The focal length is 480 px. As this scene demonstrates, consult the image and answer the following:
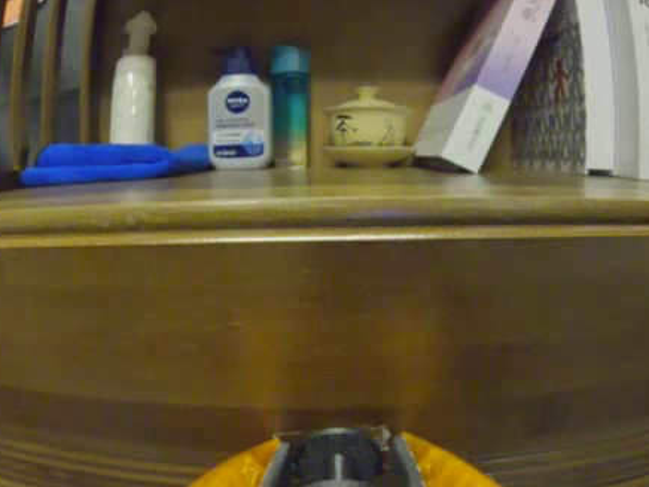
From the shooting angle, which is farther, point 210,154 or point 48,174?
point 210,154

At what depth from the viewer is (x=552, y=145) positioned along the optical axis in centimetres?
38.0

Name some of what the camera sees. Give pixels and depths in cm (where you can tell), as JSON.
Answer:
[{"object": "small lidded ceramic jar", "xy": [366, 122], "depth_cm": 39.8}, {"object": "white spray bottle", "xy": [134, 84], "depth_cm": 42.1}, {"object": "blue cloth", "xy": [103, 161], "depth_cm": 34.2}, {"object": "countertop", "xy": [335, 201]}, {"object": "lotion bottle", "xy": [240, 110], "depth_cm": 42.8}]

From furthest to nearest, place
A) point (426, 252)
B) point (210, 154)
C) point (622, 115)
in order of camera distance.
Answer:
point (210, 154) > point (622, 115) > point (426, 252)

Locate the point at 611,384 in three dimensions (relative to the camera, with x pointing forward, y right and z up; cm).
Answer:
(13.4, 9.6, -5.4)

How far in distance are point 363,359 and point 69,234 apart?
101 millimetres

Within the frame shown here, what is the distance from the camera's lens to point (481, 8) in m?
0.419

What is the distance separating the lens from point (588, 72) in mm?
310

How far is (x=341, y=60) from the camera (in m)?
0.462

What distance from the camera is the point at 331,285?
131mm

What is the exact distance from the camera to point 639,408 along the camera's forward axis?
13.5 cm

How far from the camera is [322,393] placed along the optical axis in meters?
0.138

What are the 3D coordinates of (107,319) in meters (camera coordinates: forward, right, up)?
(0.135, -0.067, -0.026)

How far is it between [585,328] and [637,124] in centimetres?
26.0

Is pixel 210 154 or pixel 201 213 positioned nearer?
pixel 201 213

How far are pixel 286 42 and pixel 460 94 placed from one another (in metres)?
0.221

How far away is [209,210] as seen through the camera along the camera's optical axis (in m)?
0.136

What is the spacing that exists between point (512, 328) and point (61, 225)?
0.469ft
